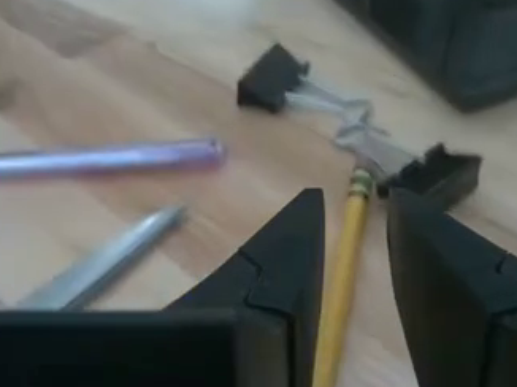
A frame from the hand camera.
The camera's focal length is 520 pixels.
If the image were flipped so that left becomes right, which side of the purple pen at pixel [187, 153] would the yellow pencil at pixel [335, 306] be on, right or left?
left

Seen by the camera, which item is not farther left, the yellow pencil at pixel [335, 306] or the purple pen at pixel [187, 153]?
the yellow pencil

